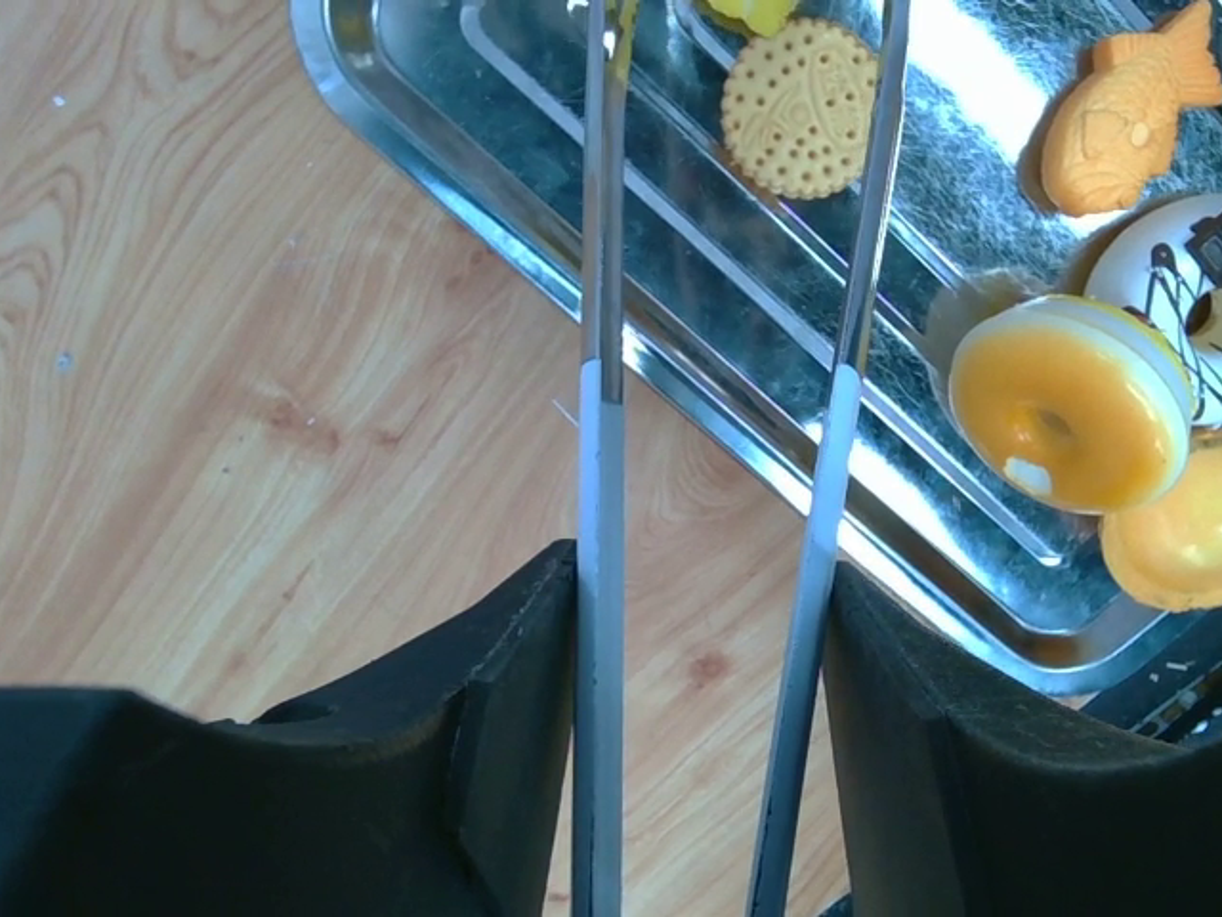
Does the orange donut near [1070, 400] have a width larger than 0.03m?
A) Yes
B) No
A) Yes
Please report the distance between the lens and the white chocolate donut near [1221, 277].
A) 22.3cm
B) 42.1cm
A) 22.3cm
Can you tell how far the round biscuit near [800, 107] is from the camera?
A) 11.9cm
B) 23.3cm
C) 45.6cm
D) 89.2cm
B) 23.3cm
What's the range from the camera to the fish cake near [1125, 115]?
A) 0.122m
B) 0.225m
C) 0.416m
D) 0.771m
B) 0.225m
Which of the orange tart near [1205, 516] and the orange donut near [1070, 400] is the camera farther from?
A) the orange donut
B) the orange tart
B) the orange tart
